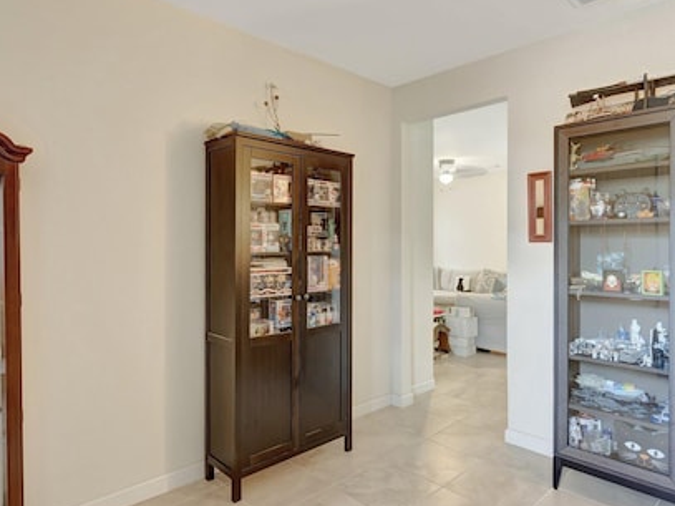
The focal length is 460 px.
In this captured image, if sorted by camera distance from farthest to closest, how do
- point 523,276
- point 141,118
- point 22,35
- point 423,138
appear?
1. point 423,138
2. point 523,276
3. point 141,118
4. point 22,35

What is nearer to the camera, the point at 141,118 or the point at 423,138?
the point at 141,118

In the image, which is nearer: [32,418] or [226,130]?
[32,418]

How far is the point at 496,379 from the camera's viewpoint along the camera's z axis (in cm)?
480

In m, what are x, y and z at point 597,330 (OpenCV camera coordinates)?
(1.50, 0.45, 2.66)

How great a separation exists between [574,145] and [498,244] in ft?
19.3

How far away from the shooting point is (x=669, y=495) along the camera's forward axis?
223 cm

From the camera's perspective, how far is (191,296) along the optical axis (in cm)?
268

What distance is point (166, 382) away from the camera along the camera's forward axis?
101 inches

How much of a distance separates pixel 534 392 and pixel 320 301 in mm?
1579

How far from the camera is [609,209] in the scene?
2560 millimetres

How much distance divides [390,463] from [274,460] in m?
0.77

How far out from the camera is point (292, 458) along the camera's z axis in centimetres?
292

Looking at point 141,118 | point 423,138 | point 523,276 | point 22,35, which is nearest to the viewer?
point 22,35

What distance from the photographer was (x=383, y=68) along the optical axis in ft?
11.6

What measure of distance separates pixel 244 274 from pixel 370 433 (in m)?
1.70

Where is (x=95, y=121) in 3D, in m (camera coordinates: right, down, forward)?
(-1.22, -0.66, 2.30)

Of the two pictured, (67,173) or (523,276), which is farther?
(523,276)

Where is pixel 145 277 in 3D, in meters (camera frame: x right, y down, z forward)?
(-1.05, 0.14, 2.48)

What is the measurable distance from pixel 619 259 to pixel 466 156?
4.41 metres

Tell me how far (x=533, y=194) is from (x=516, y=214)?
0.57ft

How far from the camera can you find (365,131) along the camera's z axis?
3.73 m

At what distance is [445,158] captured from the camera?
671cm
